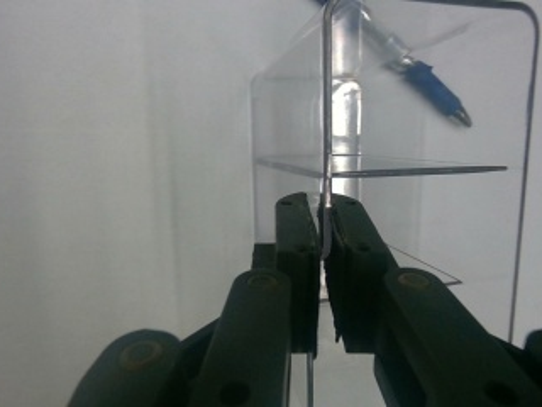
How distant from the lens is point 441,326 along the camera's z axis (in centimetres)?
5.9

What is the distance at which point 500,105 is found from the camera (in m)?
0.218

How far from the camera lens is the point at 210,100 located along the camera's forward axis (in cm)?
17.6

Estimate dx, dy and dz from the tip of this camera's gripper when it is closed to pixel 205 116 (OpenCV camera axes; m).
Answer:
(-0.043, -0.050, 0.064)

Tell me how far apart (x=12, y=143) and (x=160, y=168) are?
6.1cm

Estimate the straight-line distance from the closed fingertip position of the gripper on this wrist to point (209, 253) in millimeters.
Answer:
89

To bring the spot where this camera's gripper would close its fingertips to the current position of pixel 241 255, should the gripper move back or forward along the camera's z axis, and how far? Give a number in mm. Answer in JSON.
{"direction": "forward", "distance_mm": 79}

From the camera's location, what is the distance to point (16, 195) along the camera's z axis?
16.2cm

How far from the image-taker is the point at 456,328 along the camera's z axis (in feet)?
0.194

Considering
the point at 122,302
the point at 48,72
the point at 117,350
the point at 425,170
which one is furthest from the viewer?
the point at 425,170

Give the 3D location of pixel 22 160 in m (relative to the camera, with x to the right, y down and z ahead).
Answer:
(-0.107, -0.019, 0.161)

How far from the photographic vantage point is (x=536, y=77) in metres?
0.222

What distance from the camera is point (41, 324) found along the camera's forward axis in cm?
17.3

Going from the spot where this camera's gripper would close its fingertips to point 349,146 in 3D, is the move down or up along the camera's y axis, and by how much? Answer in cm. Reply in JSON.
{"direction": "up", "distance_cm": 3.9}

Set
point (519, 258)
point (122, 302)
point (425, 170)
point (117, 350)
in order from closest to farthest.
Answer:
point (117, 350) < point (122, 302) < point (425, 170) < point (519, 258)

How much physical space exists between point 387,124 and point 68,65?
0.158m

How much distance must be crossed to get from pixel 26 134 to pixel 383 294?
0.162m

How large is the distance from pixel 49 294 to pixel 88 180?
5.6 centimetres

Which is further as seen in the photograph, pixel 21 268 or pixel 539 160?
pixel 539 160

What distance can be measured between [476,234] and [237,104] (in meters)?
0.168

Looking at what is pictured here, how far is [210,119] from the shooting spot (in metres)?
0.177

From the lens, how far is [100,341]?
0.593 ft

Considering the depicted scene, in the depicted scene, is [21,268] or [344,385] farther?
[344,385]

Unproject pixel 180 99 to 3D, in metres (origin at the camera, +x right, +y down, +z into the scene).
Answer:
(-0.042, -0.049, 0.172)

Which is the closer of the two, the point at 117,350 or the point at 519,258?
the point at 117,350

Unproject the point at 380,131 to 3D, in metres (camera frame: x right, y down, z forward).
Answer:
(0.061, -0.040, 0.202)

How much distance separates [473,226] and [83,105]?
0.741 feet
